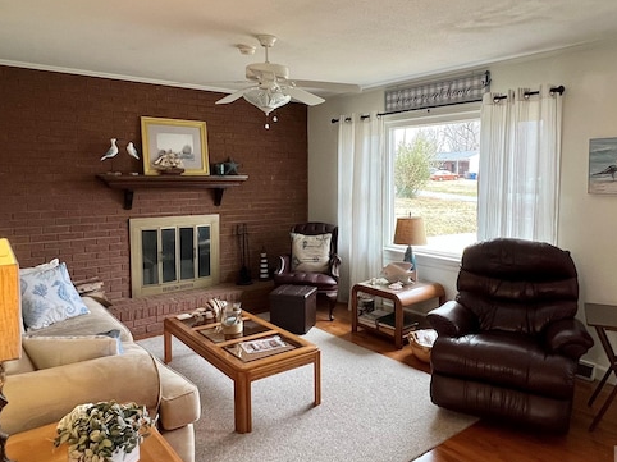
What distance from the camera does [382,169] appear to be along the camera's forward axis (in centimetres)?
474

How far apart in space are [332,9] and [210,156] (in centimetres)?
283

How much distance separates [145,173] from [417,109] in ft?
9.22

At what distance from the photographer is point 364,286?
4260 millimetres

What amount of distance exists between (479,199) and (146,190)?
326 centimetres

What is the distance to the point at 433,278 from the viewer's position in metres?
4.38

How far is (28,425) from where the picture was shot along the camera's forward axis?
5.66 ft

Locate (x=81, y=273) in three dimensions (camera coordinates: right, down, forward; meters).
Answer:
(-2.15, 0.40, 4.40)

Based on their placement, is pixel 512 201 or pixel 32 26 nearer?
pixel 32 26

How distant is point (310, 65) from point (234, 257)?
246 cm

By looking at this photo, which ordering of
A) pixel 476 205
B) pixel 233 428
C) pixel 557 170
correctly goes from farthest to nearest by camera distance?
1. pixel 476 205
2. pixel 557 170
3. pixel 233 428

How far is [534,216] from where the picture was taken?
343 centimetres

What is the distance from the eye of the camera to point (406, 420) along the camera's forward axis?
9.06 ft

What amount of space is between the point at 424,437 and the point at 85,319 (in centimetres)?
260

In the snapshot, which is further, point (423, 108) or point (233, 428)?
point (423, 108)

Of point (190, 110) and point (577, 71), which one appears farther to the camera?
point (190, 110)

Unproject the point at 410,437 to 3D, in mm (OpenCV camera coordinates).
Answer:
(592, 1187, 2578)

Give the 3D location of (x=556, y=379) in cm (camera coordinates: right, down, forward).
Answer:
(137, 82, 240)

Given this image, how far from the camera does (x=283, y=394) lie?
3143 millimetres

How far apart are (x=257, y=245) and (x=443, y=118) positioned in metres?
2.64

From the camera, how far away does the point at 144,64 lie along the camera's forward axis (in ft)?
12.8

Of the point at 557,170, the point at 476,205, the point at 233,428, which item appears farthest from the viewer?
the point at 476,205

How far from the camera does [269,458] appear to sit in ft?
8.04
